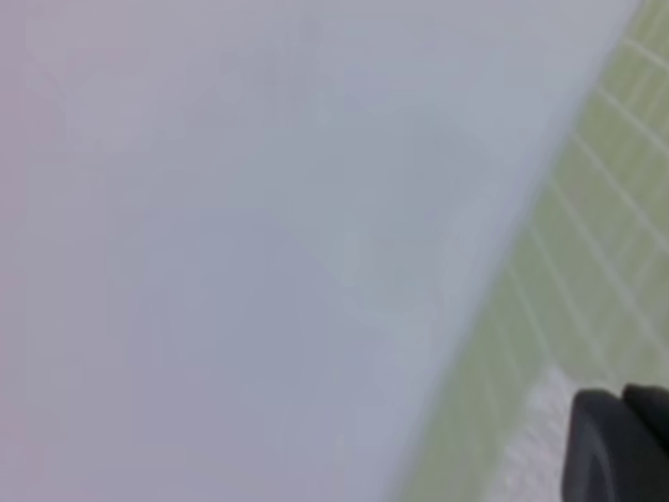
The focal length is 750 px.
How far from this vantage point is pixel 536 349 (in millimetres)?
664

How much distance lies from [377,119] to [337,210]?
0.341ft

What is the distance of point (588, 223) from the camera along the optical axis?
0.655 meters

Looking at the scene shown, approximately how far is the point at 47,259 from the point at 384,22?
429 millimetres

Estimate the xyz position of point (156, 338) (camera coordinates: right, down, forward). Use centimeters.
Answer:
(-20.5, 10.1, 86.6)

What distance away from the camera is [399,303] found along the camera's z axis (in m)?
0.846

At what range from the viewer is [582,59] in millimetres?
731

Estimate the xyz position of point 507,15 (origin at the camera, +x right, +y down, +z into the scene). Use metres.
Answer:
(0.159, -0.216, 0.713)

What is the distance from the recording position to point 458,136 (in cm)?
76.2

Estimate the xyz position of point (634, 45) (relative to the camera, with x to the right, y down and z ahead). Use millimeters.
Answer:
(273, -187, 706)

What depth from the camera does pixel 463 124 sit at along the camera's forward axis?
29.84 inches

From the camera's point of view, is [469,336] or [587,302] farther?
[469,336]

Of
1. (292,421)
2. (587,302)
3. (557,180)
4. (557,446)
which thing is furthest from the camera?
(292,421)

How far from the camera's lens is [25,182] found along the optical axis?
2.541ft

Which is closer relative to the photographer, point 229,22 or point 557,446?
point 557,446

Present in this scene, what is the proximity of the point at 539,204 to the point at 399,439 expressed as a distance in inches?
13.46

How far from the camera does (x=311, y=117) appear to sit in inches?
29.56

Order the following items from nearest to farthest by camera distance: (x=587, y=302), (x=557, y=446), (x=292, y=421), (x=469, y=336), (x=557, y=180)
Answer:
(x=557, y=446)
(x=587, y=302)
(x=557, y=180)
(x=469, y=336)
(x=292, y=421)

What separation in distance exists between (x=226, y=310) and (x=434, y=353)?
24.4cm

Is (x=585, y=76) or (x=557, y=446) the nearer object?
(x=557, y=446)

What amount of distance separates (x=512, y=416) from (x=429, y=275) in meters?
0.214

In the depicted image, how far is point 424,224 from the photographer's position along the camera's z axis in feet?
2.640

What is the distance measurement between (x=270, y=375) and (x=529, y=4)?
48.6 cm
